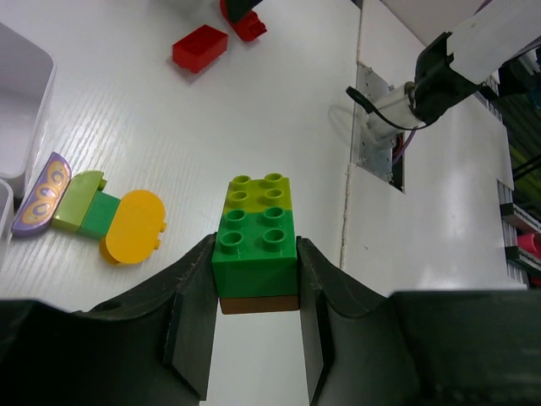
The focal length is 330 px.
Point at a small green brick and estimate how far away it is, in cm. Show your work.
Position in the image: (98, 219)
Edge pixels: (89, 237), (109, 196)
Apparent size = √((109 - 89)² + (237 - 196)²) = 46 px
Actual size ≈ 3.6 cm
Depth = focal length × actual size / apparent size = 330 × 3.6 / 46 = 25.8 cm
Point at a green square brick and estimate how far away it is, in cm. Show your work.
Position in the image: (254, 258)
Edge pixels: (213, 255), (296, 249)
Apparent size = √((296 - 213)² + (255 - 249)²) = 83 px
Actual size ≈ 3.1 cm
Depth = focal length × actual size / apparent size = 330 × 3.1 / 83 = 12.3 cm
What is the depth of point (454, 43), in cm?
39.5
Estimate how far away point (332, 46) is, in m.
0.545
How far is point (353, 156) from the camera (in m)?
0.503
